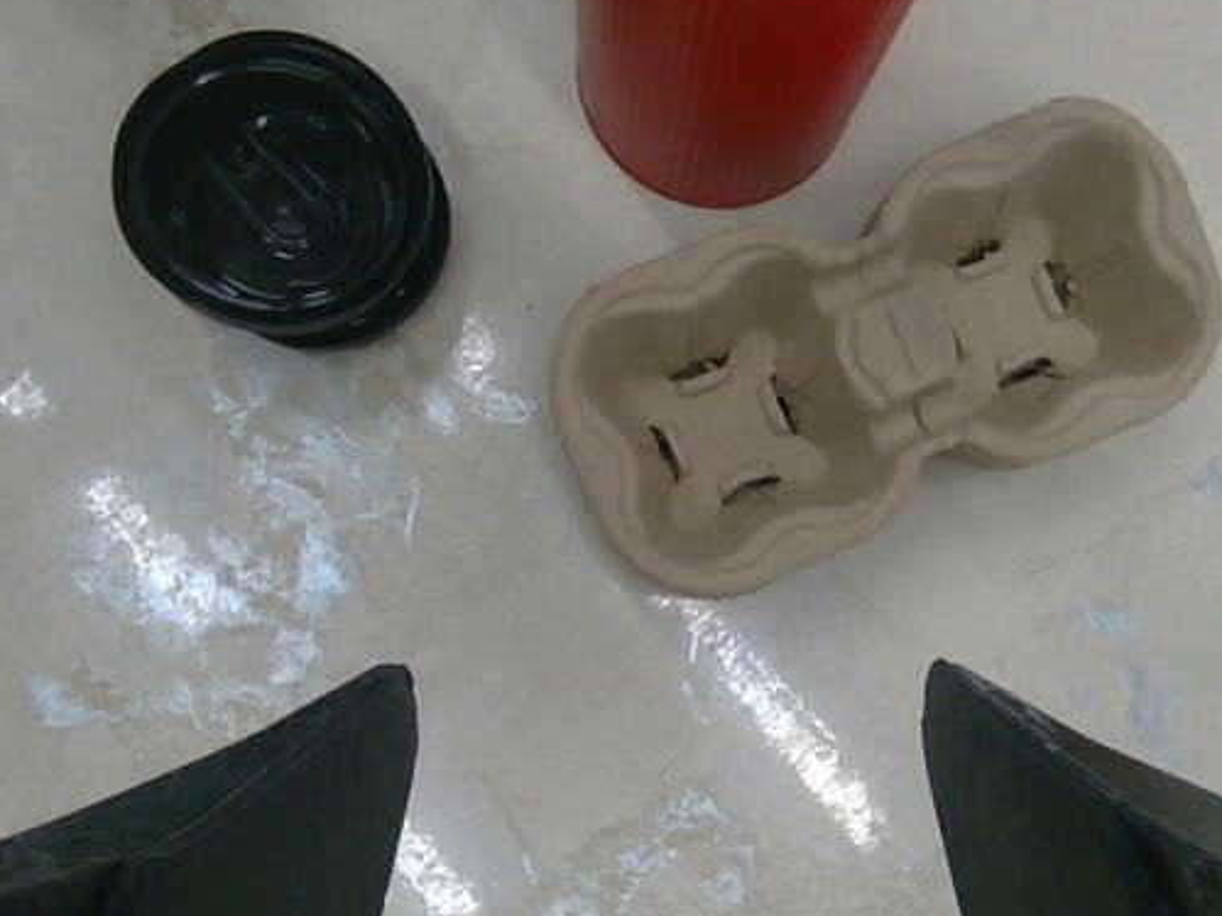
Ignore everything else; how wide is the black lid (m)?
0.09 metres
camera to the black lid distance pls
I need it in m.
0.31 metres
